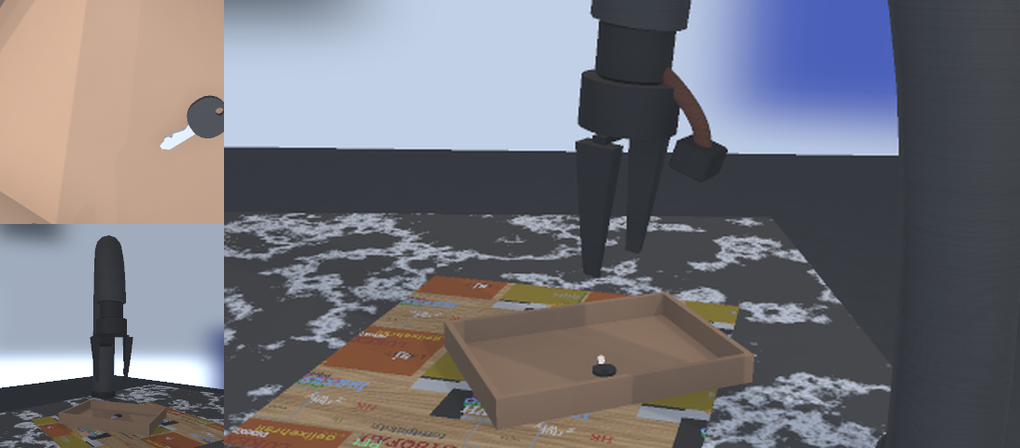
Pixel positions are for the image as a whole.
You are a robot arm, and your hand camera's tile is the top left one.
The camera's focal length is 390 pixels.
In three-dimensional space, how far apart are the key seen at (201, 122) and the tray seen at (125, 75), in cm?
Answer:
Estimated: 4.3 cm.
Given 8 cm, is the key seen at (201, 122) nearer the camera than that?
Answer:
Nope
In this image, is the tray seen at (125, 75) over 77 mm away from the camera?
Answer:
Yep
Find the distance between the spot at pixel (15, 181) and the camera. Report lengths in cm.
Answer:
About 21.7 cm from the camera.
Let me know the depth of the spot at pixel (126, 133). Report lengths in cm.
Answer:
Somewhere near 19.8 cm.
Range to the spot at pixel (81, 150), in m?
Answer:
Roughly 0.205 m.
